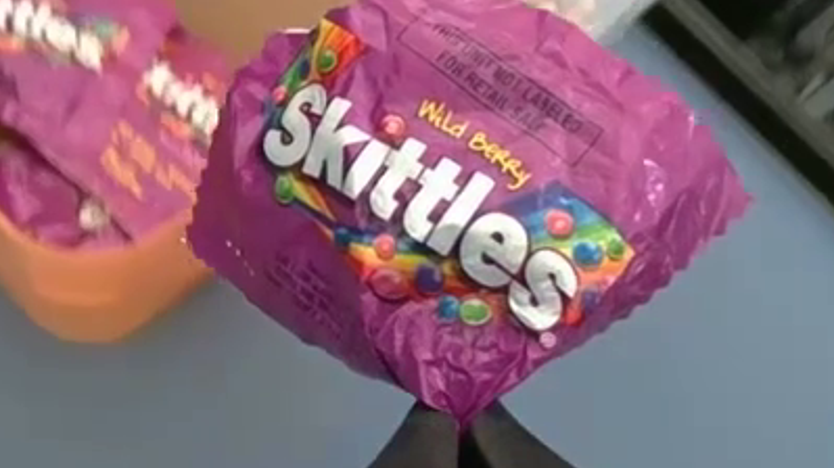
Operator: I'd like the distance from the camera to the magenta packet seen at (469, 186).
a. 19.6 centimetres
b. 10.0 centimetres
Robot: b
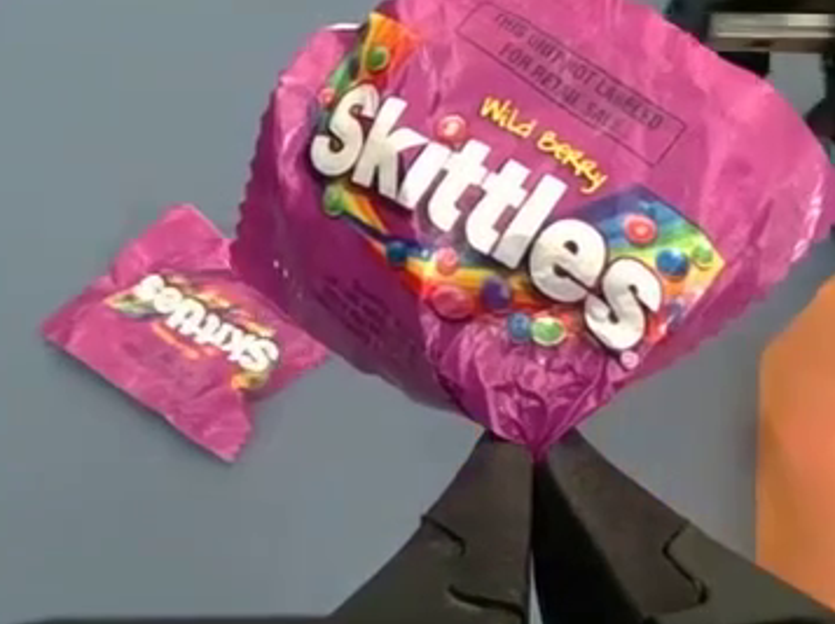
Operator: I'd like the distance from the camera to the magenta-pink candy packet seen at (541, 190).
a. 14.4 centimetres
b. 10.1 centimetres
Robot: b
